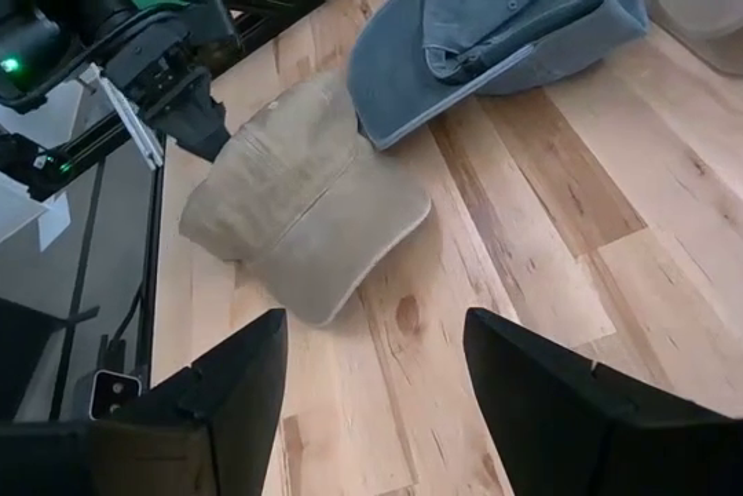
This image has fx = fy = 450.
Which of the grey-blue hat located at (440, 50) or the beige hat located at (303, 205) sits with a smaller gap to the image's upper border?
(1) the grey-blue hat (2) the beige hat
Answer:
1
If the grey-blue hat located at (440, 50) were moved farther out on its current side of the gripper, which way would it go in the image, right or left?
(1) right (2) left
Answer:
1
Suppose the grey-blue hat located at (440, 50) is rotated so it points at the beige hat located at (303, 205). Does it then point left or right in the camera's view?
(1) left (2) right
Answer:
1
